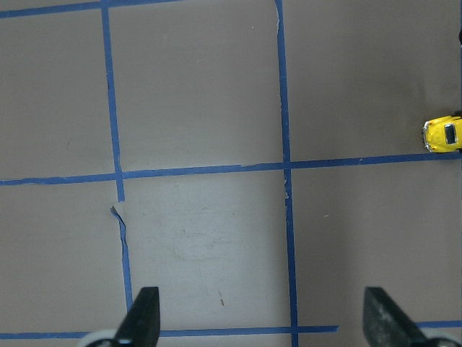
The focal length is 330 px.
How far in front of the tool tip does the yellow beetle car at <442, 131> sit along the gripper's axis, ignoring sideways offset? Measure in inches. roughly 10.9 inches
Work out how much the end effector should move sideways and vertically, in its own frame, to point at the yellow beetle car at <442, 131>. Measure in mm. 255 millimeters to the right, 84 millimeters up
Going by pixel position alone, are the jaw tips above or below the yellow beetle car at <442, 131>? below
